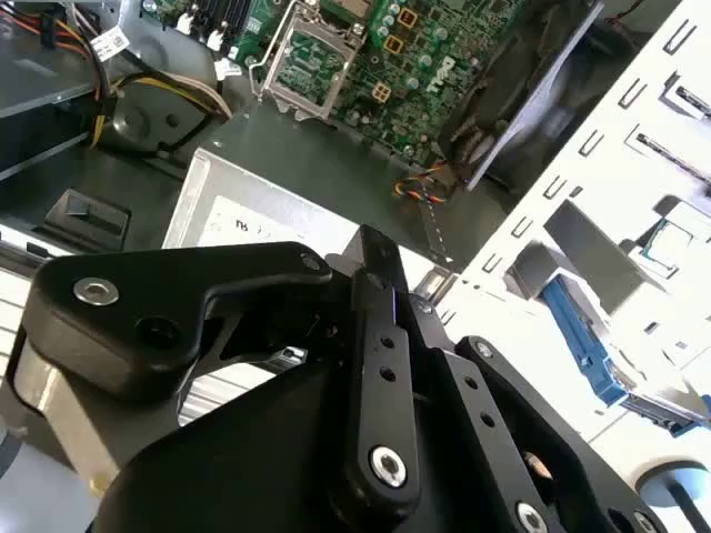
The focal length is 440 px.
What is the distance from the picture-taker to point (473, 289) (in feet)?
0.718

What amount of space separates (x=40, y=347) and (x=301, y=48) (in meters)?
0.290

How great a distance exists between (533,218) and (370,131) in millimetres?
173

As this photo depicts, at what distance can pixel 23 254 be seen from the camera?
21.9 cm

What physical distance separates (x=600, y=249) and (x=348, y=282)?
253 mm

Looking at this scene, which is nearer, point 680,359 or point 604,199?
point 604,199

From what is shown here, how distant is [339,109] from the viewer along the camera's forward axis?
326mm

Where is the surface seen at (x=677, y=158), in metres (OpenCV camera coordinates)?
(0.256, -0.085, 0.344)

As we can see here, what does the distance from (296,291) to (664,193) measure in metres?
0.384

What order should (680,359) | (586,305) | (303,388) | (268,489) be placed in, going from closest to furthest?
1. (268,489)
2. (303,388)
3. (586,305)
4. (680,359)

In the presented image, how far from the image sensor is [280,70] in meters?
0.306

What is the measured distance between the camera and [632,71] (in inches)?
6.52

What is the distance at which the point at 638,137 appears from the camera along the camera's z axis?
0.322 m

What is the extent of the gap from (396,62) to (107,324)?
0.969 feet

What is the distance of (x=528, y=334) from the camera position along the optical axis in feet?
1.491

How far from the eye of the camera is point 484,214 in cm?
23.1

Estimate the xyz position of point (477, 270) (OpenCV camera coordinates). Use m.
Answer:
(0.060, 0.002, 0.213)

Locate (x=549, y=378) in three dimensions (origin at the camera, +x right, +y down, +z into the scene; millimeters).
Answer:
(218, 126, 488)

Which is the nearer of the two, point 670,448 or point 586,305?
point 586,305

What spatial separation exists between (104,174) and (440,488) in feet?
1.087

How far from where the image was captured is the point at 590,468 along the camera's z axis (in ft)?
0.271

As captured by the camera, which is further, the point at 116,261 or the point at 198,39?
the point at 198,39

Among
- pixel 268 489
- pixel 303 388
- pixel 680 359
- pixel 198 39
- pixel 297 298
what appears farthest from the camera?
pixel 680 359
